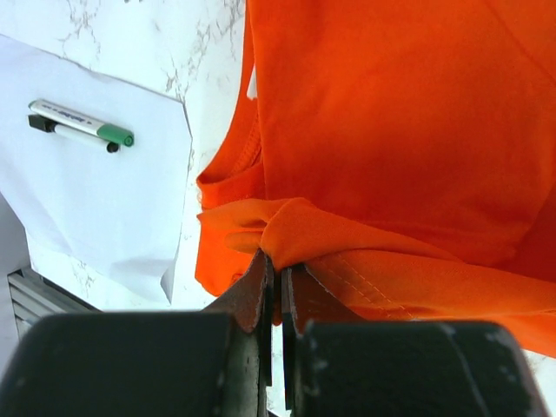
**Question:** Depth check: is the point at column 347, row 194 in front of the point at column 170, row 203 from the camera's point of view? Reply YES or NO.
**Answer:** YES

**Question:** Find the distance between the point at column 110, row 395 and the camera. Answer in meters. Roughly is fine. Reply in plain English.
**Answer:** In camera coordinates, the point at column 110, row 395 has a depth of 0.03 metres.

**Question:** camera to the point at column 394, row 79 distance pls
Answer in meters. Roughly is fine. Reply in plain English.
**Answer:** Measured from the camera, the point at column 394, row 79 is 0.18 metres away.

**Question:** Which sits further from the lens, the point at column 126, row 241 or the point at column 445, row 171? Reply in plain English.
**Answer:** Looking at the point at column 445, row 171 and the point at column 126, row 241, the one further back is the point at column 126, row 241.

**Question:** camera to the point at column 117, row 151 distance pls
Answer in meters. Roughly is fine. Reply in plain English.
**Answer:** The point at column 117, row 151 lies at roughly 0.30 metres from the camera.

**Question:** Next, the distance between the point at column 117, row 151 and the point at column 170, row 203. Answer in meters. Roughly is fine. Reply in plain English.
**Answer:** Straight-line distance, the point at column 117, row 151 to the point at column 170, row 203: 0.07 metres.

